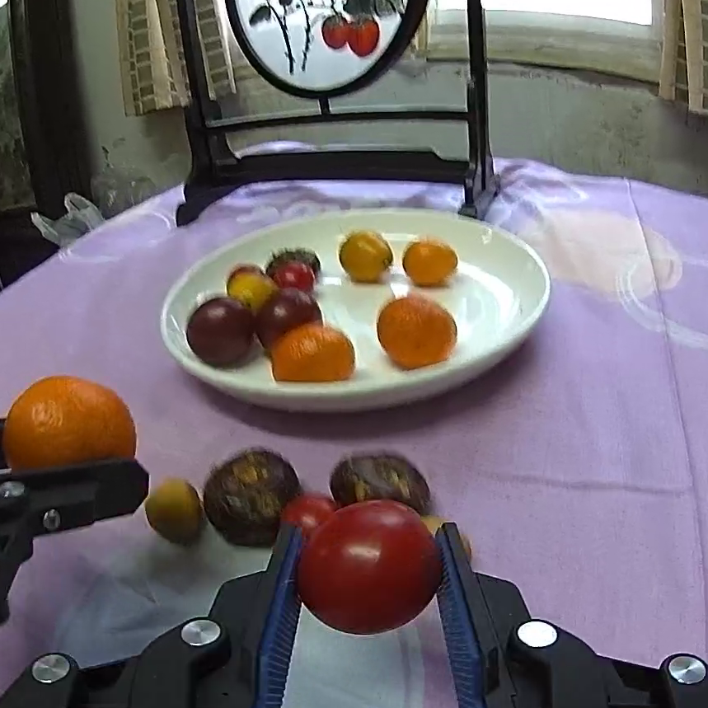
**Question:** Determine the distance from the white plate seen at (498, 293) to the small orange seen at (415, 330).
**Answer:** My estimate is 10.5cm.

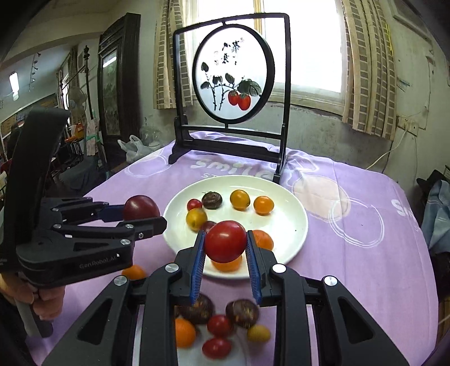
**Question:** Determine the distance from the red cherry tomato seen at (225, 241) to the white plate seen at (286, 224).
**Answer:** My estimate is 22.9cm.

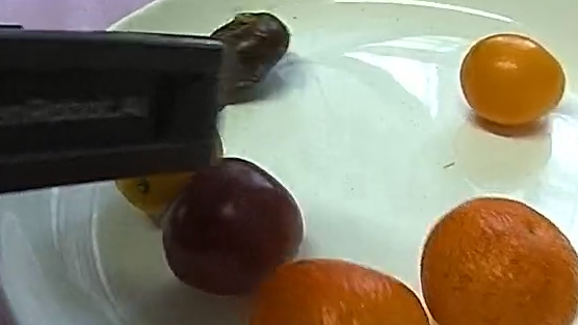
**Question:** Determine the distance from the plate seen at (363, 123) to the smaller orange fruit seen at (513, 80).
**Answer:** My estimate is 5.9cm.

